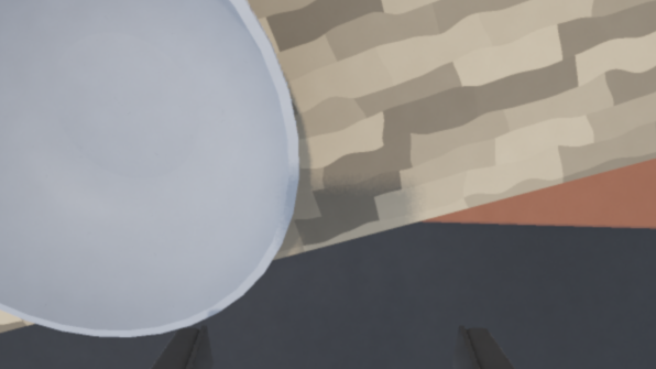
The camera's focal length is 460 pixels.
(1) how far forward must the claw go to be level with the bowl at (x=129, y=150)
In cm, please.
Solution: 8.0
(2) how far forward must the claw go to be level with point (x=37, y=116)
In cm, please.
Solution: 8.0
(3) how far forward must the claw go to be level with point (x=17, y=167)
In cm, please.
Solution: 7.2
